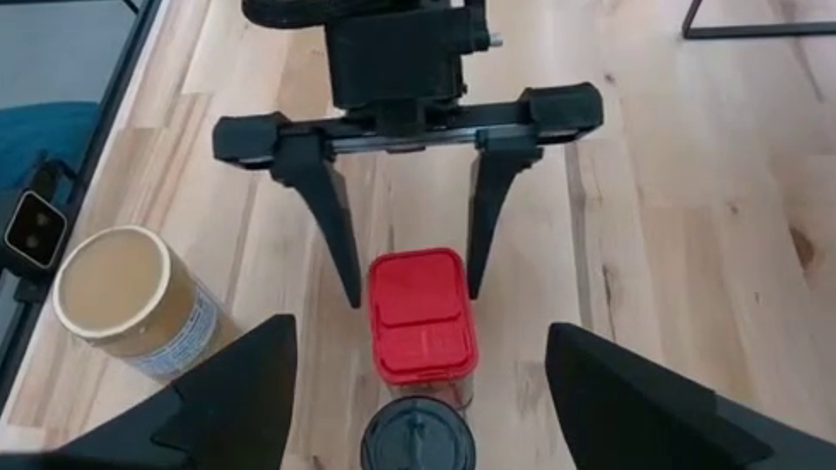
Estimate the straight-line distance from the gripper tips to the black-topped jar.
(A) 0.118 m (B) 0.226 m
(A) 0.118 m
